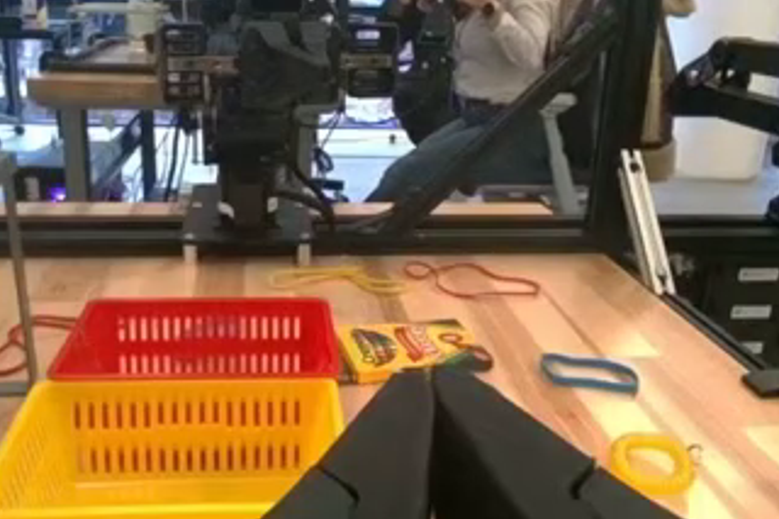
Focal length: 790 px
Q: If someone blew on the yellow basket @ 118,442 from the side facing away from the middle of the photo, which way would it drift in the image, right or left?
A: right
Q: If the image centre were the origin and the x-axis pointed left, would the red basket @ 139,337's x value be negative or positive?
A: positive
